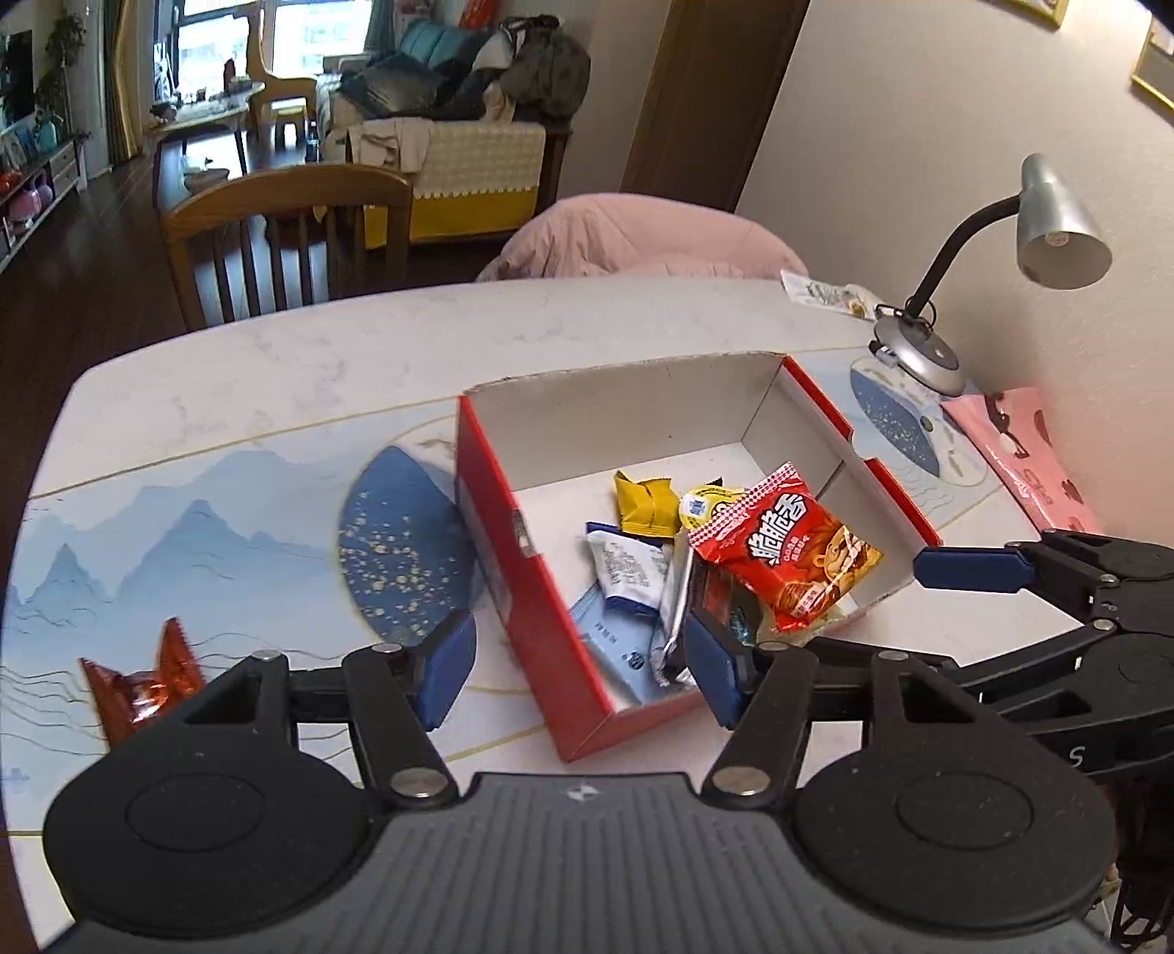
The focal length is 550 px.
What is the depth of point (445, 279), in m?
1.90
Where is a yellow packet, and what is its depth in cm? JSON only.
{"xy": [646, 503], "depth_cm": 39.8}
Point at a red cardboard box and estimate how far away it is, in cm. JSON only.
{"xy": [514, 529], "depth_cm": 27.4}
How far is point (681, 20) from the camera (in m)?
1.53
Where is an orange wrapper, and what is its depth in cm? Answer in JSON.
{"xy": [144, 679], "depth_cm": 21.5}
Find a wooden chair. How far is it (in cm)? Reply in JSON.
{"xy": [289, 224], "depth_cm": 194.8}
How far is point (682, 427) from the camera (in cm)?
44.7
